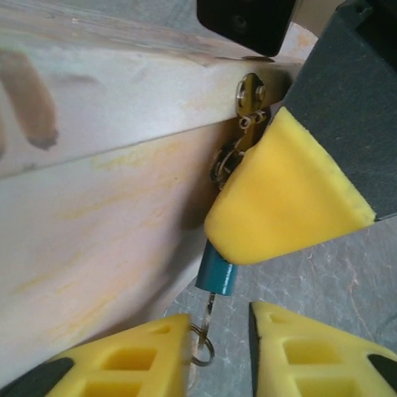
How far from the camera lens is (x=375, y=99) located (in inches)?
3.13

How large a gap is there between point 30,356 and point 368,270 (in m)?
0.44

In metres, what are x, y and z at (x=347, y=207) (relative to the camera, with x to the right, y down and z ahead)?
(0.035, 0.002, 0.075)

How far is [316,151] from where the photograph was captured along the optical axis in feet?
0.25

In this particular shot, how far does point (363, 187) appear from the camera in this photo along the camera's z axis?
0.08m

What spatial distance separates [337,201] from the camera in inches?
2.98

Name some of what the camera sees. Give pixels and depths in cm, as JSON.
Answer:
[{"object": "pink tin", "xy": [78, 207], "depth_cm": 5.4}]

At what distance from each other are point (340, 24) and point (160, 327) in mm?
90

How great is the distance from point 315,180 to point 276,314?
0.03 m

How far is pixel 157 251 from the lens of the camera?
8.8cm

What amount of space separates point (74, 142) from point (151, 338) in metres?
0.05

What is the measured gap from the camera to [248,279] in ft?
0.92

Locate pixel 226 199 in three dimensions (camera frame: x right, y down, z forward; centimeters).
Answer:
(0.7, 0.0, 8.4)

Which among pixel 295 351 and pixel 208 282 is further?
pixel 208 282

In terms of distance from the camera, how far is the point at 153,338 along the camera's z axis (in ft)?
0.24

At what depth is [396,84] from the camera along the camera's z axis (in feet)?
0.26

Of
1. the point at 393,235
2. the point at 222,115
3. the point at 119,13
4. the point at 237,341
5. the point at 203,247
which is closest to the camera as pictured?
the point at 222,115

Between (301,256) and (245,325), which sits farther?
(301,256)
